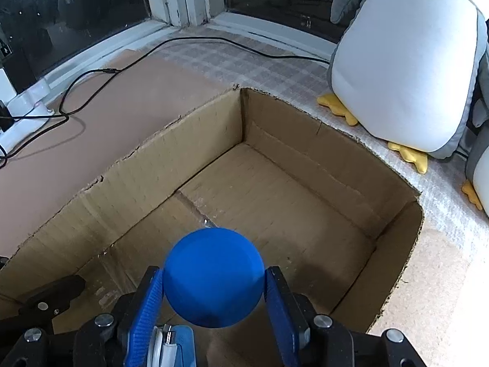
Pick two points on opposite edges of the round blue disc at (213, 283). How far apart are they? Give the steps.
True size ≈ 4.8 cm
Opposite edges: (213, 227), (213, 327)
Size in the image = 327 − 227 = 100 px
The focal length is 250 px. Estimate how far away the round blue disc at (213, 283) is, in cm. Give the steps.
Depth = focal length × true size ÷ size in the image = 250 × 4.8 ÷ 100 = 12.0 cm
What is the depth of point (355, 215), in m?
0.177
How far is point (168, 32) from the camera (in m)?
0.417
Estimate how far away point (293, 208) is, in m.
0.192
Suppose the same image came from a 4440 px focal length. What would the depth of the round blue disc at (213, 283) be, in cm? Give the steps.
Depth = focal length × true size ÷ size in the image = 4440 × 4.8 ÷ 100 = 213.1 cm
